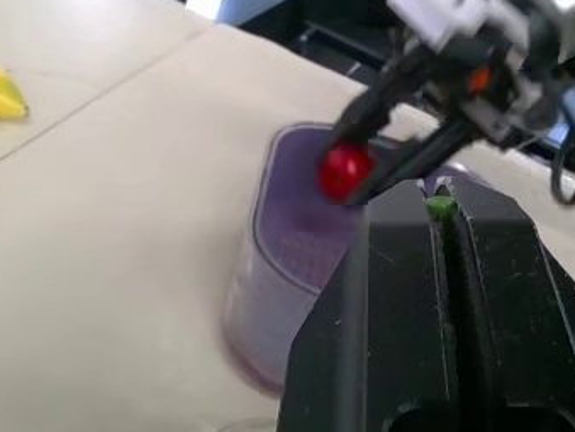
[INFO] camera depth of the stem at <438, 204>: 3 in
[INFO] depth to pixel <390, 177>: 13 in
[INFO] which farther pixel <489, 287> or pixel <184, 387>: pixel <184, 387>
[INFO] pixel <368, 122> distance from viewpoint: 13 in
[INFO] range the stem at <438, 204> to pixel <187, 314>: 11 in
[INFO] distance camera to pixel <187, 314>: 14 in
